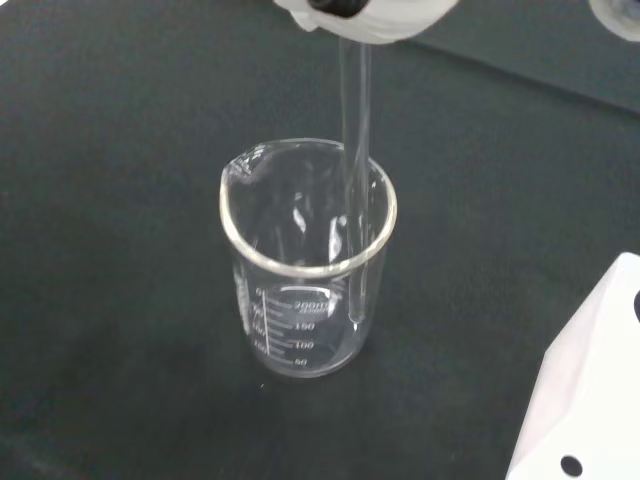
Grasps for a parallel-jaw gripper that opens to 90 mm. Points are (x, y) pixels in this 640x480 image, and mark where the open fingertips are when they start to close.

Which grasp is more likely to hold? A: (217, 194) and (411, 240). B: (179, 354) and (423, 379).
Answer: A

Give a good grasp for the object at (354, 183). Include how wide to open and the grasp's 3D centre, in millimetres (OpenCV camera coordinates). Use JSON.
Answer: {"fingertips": [[199, 239], [412, 249]], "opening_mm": 90, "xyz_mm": [-7, 2, 257]}

